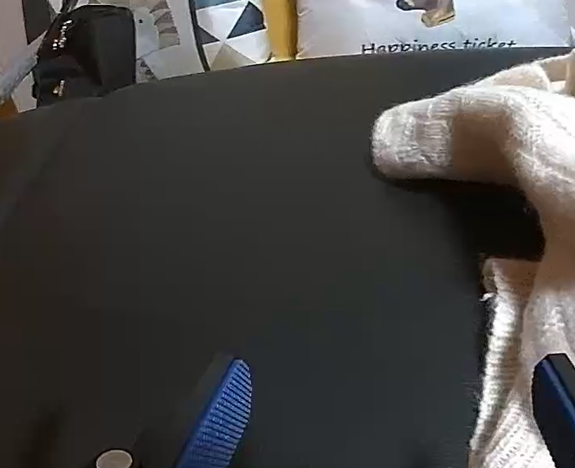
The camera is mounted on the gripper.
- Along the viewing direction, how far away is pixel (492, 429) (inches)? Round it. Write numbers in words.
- eight inches
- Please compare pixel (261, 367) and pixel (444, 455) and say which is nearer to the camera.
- pixel (444, 455)
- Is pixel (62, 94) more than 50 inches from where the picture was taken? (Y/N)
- N
